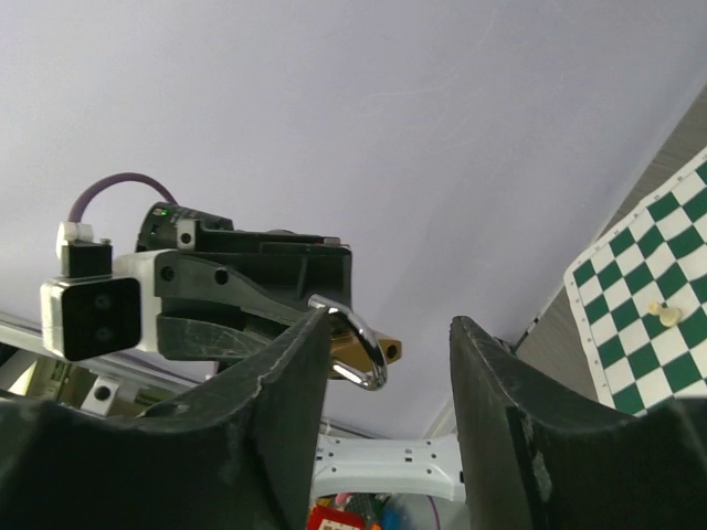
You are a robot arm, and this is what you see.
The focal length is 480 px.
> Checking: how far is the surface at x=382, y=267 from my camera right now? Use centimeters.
Approx. 79.1 cm
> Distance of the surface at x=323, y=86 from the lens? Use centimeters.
Approx. 67.5 cm
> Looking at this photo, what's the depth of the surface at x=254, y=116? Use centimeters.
Approx. 68.7 cm
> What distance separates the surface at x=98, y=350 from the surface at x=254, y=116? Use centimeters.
Approx. 49.0 cm
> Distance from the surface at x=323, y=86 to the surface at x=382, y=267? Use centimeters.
Approx. 29.4 cm
